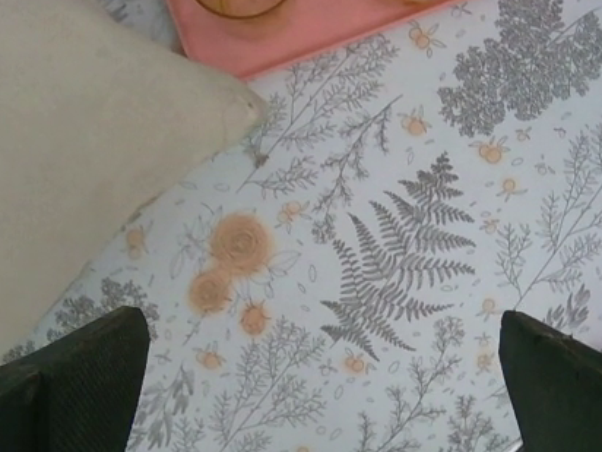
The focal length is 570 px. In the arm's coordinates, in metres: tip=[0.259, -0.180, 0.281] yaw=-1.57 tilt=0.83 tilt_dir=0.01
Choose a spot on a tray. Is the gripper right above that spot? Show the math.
Tray: at (322, 21)
Going straight down, the gripper lands at: (329, 259)
Gap right in the picture: about -0.006 m
Gap up in the picture: about 0.171 m
Picture right, in the arm's axes = (cos(yaw), sin(yaw)) = (cos(-1.57), sin(-1.57)) = (0.001, -1.000)
Picture up, in the arm's axes = (-sin(yaw), cos(yaw)) = (1.000, 0.001)
Move = gap right * picture right + gap up * picture up = -0.006 * (0.001, -1.000) + 0.171 * (1.000, 0.001) = (0.171, 0.006) m
Target = tip + move = (0.259, -0.180) + (0.171, 0.006) = (0.430, -0.174) m
Length of the move = sqrt(0.171^2 + 0.006^2) = 0.171 m
Lined up (within 0.02 m)? 0.171 >= 0.02, so no
